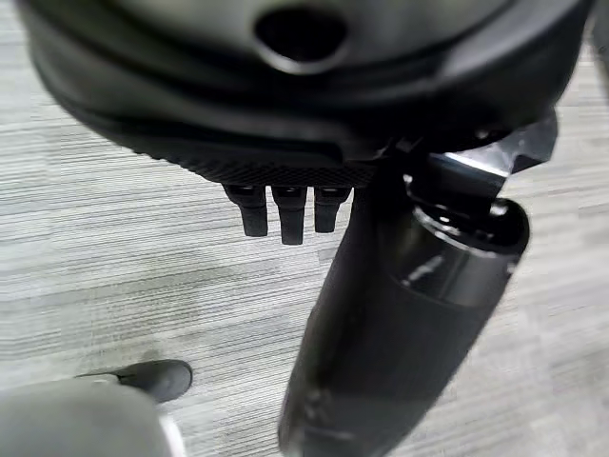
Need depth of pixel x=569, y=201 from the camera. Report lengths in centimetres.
79.6 centimetres
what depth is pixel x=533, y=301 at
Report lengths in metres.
0.712 metres
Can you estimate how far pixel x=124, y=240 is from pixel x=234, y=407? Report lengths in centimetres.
35.8 centimetres
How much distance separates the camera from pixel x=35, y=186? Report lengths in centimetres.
50.7 centimetres
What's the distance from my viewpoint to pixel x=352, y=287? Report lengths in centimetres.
7.6 centimetres
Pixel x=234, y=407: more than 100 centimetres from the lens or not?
no
